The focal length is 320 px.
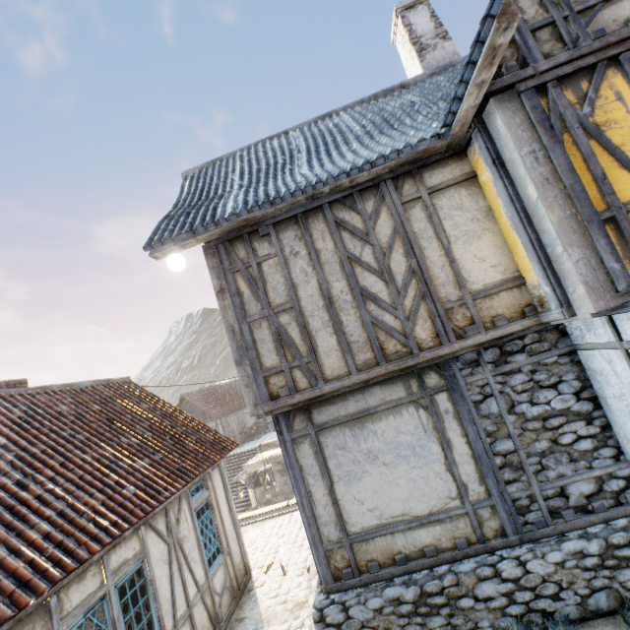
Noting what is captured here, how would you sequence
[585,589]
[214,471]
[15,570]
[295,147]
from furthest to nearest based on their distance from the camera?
[214,471]
[295,147]
[585,589]
[15,570]

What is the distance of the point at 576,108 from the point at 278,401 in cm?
551

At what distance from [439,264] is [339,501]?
4120 mm

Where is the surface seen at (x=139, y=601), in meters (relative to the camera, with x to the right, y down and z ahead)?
(-2.70, 4.41, 4.84)

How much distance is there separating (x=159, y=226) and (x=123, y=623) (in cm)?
601

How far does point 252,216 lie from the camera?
491 centimetres

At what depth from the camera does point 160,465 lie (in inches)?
269

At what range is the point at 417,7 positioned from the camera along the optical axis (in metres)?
7.89

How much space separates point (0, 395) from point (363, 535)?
7.69 m

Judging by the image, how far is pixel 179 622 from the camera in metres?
5.39

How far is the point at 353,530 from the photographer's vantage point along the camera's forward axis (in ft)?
16.6

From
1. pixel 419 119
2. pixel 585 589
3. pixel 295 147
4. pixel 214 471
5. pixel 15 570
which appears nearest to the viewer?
pixel 15 570

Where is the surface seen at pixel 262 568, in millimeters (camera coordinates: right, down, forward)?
(-1361, 6551, 8141)

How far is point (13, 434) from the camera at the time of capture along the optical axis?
570cm

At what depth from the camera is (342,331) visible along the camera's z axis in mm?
4848

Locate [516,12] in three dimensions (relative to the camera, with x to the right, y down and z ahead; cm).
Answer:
(192, -288, 300)

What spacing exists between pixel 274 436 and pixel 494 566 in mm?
24546

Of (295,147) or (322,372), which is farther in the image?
(295,147)

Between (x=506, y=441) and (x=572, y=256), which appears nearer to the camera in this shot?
(x=572, y=256)

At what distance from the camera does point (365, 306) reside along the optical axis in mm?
4883

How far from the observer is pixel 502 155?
14.0 feet

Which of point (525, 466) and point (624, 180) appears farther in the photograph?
point (525, 466)

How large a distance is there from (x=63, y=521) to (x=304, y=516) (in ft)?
11.7
